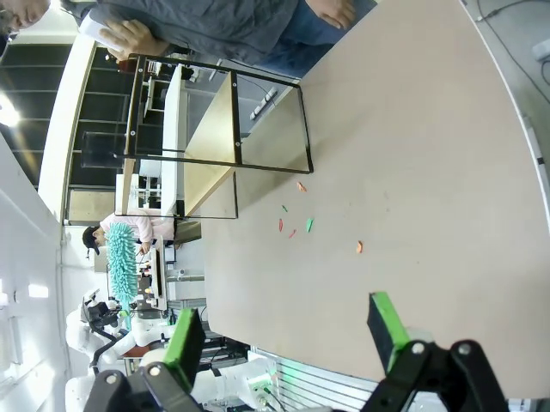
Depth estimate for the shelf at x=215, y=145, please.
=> 0.61m
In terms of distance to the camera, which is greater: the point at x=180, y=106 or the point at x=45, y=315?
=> the point at x=45, y=315
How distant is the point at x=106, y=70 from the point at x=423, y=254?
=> 7.08m
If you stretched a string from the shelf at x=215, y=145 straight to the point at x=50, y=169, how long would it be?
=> 5.77m
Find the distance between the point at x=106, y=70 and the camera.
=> 5.48m
